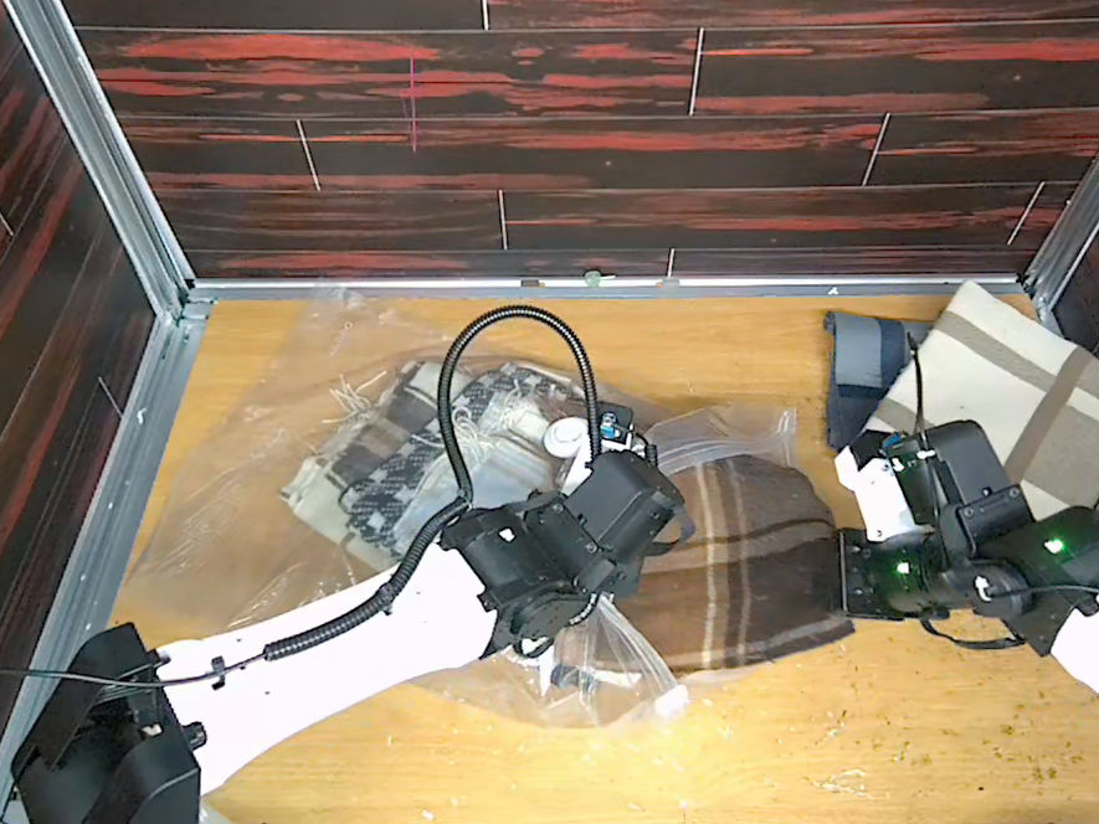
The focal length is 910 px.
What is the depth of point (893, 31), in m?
0.958
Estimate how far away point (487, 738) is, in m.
0.862
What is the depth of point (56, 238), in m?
0.997
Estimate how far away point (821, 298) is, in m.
1.232
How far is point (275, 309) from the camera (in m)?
1.216
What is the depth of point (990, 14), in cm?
94.6
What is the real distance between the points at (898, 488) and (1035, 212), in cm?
70.2
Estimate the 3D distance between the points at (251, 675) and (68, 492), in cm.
69.1
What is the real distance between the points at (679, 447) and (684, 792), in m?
0.315
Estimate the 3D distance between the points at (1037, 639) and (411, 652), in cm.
36.9
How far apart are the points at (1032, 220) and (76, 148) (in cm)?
117.5
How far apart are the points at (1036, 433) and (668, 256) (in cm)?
49.5
